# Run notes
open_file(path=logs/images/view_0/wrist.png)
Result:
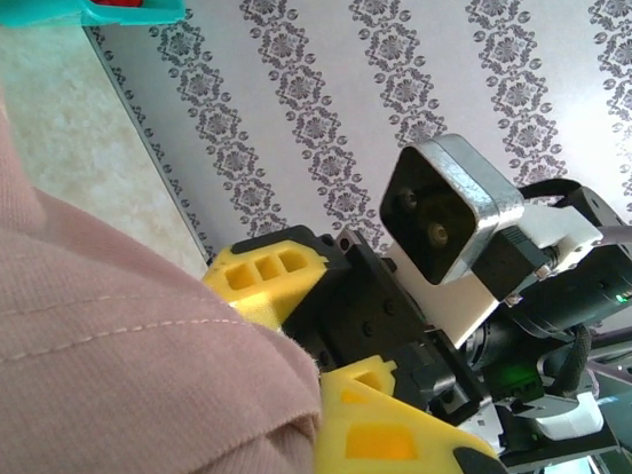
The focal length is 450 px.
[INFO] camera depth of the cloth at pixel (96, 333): 5.7 centimetres
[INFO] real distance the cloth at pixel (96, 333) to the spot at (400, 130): 61.4 centimetres
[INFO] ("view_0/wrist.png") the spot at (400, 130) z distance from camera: 63.1 centimetres
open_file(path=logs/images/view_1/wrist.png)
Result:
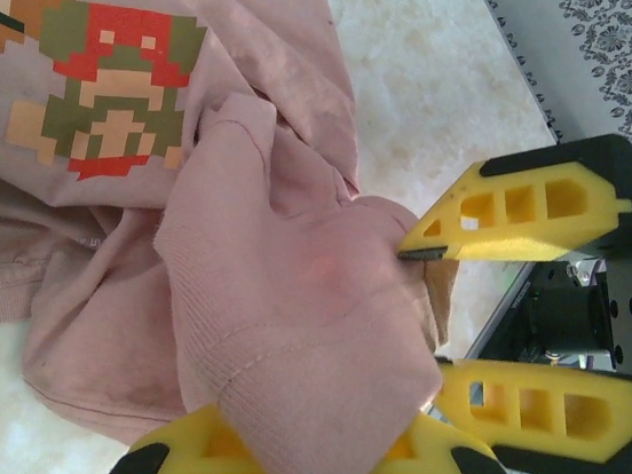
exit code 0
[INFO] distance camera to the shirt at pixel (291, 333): 7.9 centimetres
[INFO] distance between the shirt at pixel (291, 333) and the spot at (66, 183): 17.6 centimetres
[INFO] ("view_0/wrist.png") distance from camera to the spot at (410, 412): 7.4 centimetres
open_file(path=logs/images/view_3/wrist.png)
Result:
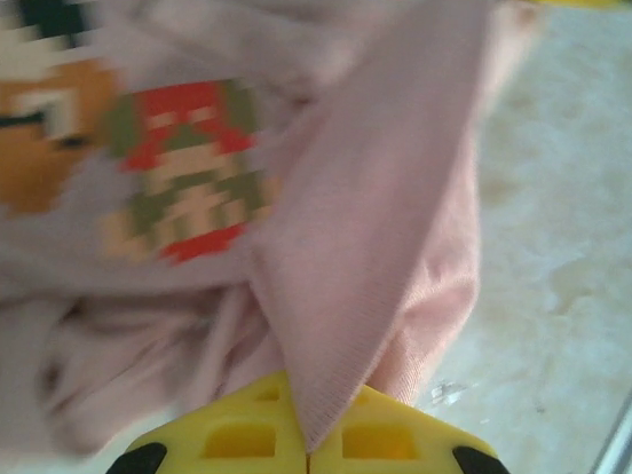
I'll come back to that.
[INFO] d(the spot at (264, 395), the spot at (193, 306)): 15.5 centimetres
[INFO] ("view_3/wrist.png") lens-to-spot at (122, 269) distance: 21.3 centimetres
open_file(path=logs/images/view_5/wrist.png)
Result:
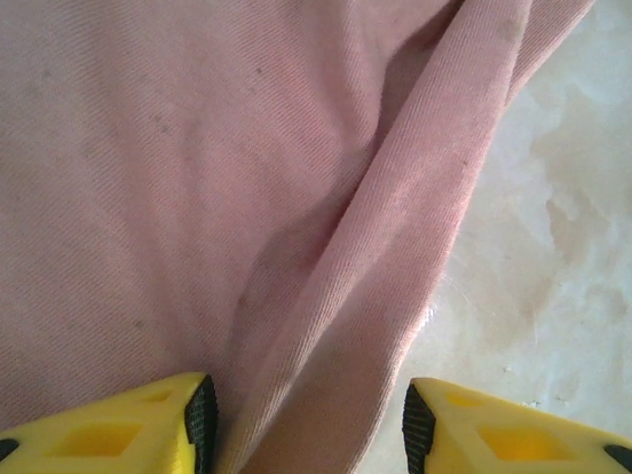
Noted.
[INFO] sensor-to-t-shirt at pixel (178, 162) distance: 9.7 centimetres
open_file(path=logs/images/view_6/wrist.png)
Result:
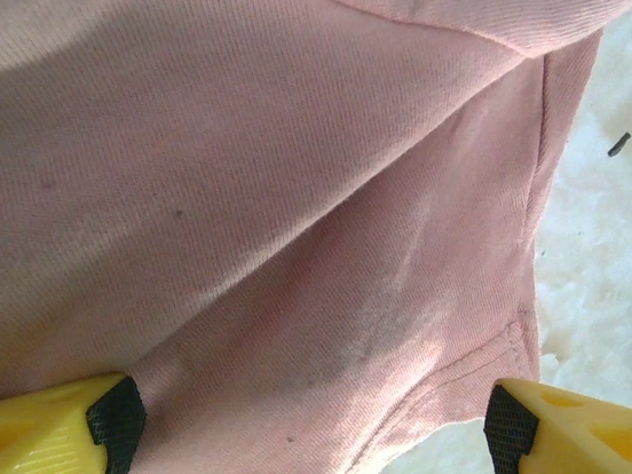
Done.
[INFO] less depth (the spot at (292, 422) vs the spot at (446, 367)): The spot at (292, 422)
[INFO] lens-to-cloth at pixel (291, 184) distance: 8.9 centimetres
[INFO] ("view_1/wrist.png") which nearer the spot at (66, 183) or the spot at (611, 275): The spot at (611, 275)
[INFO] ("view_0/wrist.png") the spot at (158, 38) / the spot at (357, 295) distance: 57.3 centimetres
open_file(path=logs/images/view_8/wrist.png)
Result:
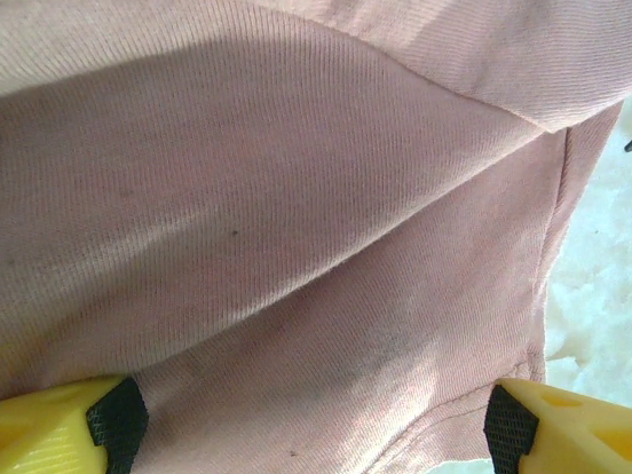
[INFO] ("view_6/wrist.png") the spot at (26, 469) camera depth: 6.1 centimetres
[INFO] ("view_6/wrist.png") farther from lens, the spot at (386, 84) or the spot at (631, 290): The spot at (631, 290)
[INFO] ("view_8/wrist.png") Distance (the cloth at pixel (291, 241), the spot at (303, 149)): 1.8 centimetres
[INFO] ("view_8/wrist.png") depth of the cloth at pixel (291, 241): 9.1 centimetres
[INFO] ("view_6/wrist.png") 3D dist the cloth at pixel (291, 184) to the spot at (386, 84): 2.8 centimetres
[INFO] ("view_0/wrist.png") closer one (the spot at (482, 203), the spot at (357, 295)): The spot at (482, 203)
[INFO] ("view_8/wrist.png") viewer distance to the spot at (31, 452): 6.2 centimetres
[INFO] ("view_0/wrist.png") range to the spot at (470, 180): 15.2 centimetres
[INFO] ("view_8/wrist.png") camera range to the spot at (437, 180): 10.1 centimetres
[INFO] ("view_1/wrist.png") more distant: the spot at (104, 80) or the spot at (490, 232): The spot at (104, 80)
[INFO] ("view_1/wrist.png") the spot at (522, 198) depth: 13.6 centimetres
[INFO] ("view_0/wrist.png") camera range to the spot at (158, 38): 62.1 centimetres
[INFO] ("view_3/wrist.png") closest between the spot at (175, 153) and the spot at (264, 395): The spot at (264, 395)
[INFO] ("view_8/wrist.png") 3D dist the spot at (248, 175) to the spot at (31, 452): 5.5 centimetres
